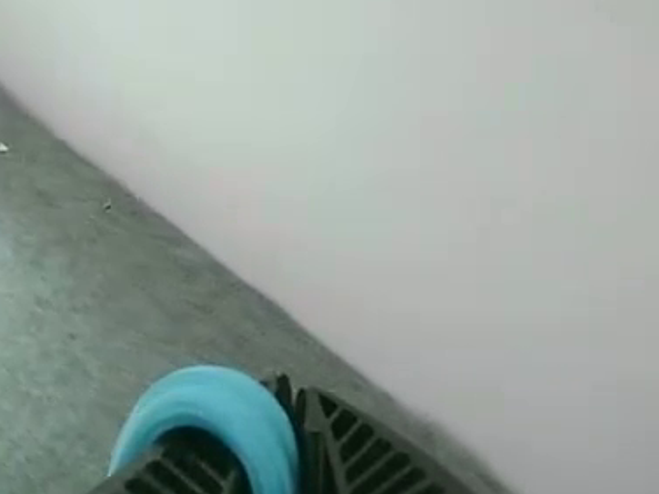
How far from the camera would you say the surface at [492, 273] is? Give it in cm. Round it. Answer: ~45 centimeters
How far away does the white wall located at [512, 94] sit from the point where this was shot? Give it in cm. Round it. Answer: ~40 centimeters
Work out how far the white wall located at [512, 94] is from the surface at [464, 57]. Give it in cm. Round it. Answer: ~3 centimeters
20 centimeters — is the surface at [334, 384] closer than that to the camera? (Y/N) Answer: N
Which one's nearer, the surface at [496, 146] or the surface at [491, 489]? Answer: The surface at [496, 146]
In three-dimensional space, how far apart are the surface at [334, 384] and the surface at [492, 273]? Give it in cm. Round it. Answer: ~14 centimeters
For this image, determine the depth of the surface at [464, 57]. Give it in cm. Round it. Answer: ~41 centimeters
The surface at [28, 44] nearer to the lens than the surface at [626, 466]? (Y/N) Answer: N
